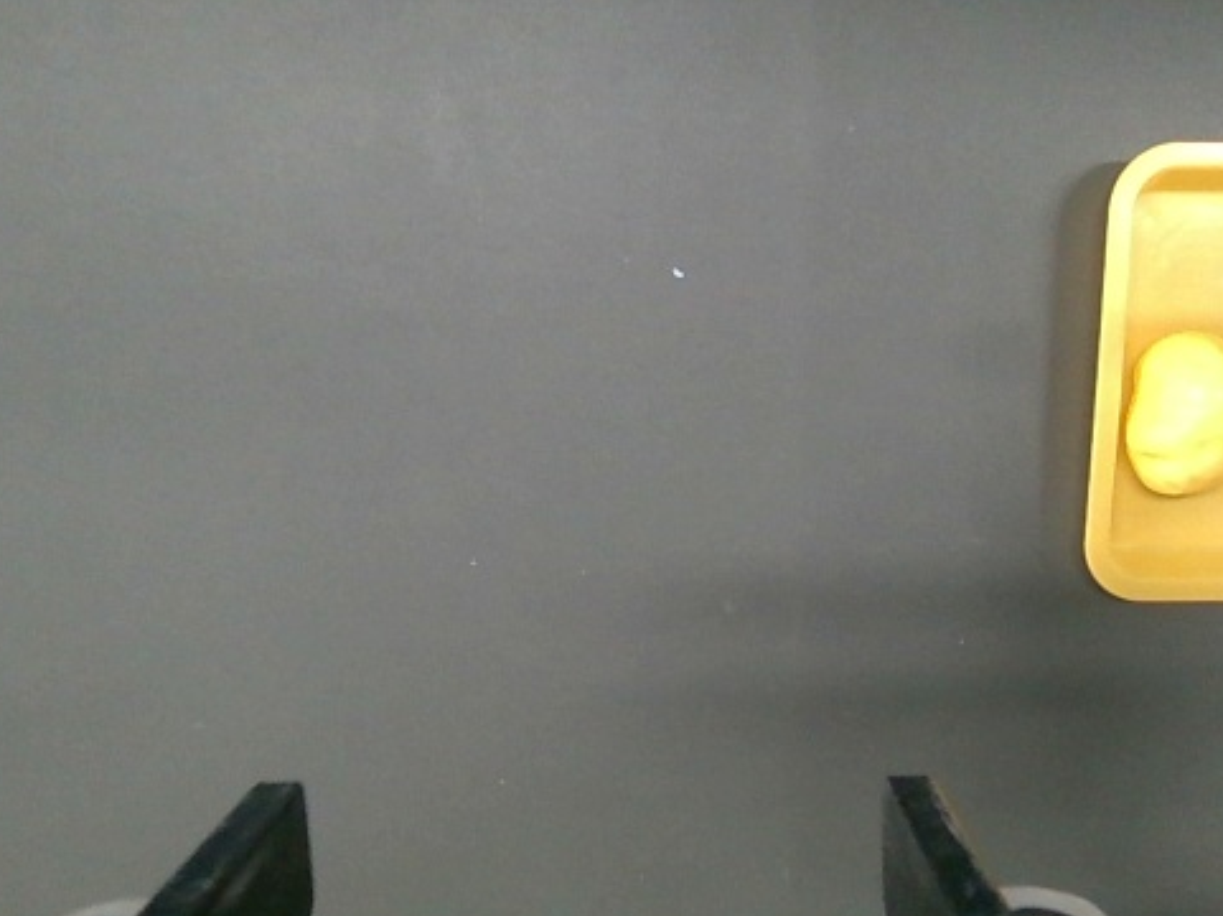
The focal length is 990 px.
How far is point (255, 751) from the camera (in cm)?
62.8
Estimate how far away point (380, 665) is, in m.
0.619
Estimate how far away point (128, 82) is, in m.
0.561
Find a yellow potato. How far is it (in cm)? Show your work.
Location: (1193, 382)
Edge pixels: (1189, 332), (1189, 492)
Span in pixels = 492 - 332 = 160 px
Physical span ≈ 9.1 cm
Distance = focal length × physical span / span in pixels = 990 × 9.1 / 160 = 56.3 cm
